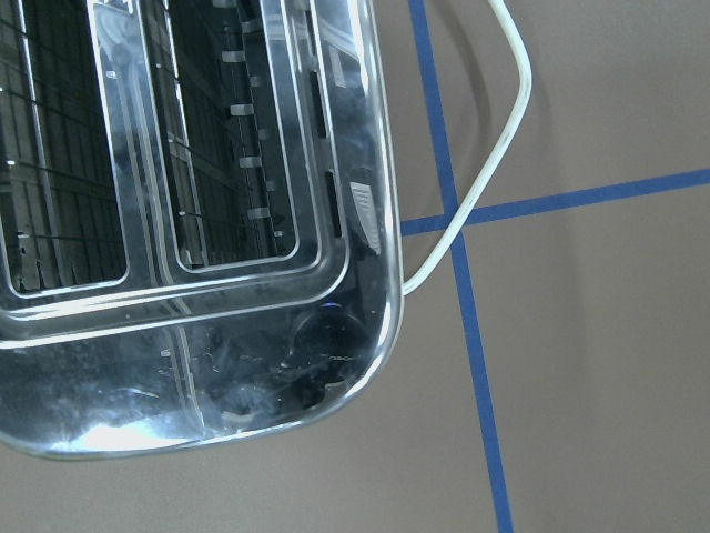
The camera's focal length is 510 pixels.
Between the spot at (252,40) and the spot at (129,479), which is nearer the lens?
spot at (252,40)

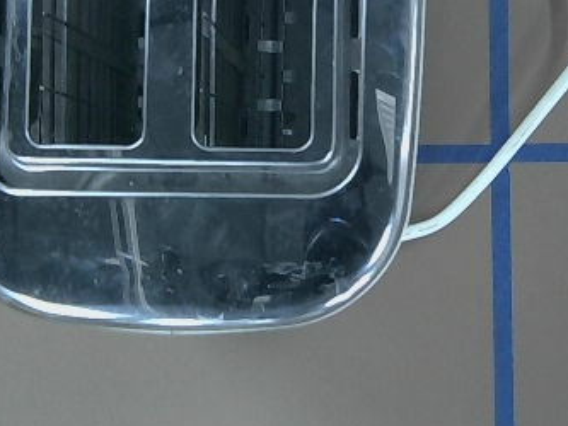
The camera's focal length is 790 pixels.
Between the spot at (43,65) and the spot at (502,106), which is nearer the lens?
spot at (43,65)

